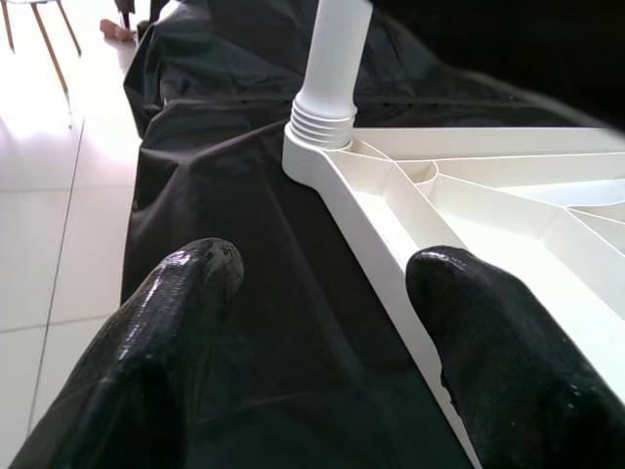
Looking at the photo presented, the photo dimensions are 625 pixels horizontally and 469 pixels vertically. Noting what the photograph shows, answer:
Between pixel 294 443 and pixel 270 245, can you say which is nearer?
pixel 294 443

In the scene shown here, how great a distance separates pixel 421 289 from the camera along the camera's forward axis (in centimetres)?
9.5

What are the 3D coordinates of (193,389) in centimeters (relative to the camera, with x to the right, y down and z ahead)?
(-2.0, 2.7, 6.7)

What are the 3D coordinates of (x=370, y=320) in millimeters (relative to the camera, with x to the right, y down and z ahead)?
(32, 50, 218)

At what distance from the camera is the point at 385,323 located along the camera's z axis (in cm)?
21.7

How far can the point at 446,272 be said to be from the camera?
0.09m

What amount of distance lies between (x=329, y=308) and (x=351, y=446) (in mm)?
74

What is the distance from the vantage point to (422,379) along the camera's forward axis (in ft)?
0.63

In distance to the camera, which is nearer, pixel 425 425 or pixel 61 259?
pixel 425 425

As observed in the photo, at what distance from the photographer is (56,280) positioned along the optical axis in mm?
972

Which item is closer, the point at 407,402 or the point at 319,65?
the point at 407,402

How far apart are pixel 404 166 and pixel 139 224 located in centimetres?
19.5

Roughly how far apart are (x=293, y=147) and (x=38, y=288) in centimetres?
94.4

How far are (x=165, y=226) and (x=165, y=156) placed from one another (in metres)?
0.09

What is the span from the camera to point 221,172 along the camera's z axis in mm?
323

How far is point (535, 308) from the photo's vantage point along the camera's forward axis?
0.227 feet

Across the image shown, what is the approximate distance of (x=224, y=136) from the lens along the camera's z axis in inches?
14.77
